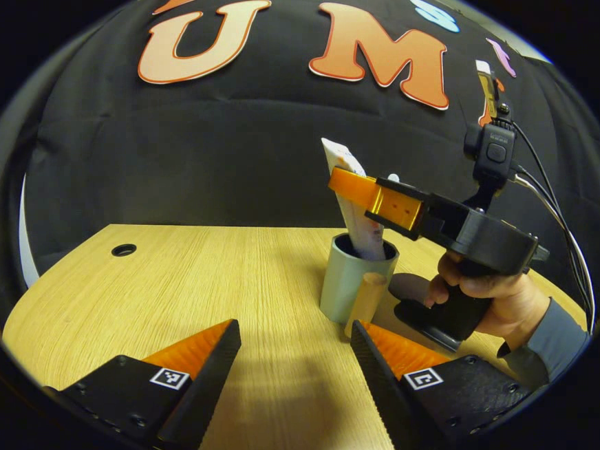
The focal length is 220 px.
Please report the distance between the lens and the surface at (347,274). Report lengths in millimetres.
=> 223 mm
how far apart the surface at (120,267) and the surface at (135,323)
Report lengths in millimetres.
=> 168 mm
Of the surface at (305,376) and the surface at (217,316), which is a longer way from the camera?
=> the surface at (217,316)
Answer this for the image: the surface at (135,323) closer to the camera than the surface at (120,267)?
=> yes
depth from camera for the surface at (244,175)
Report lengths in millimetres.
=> 472 mm
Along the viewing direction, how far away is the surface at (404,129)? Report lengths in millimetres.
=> 457 mm
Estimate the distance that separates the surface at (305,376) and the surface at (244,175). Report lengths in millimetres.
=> 443 mm
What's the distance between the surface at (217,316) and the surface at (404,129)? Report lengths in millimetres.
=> 584 mm
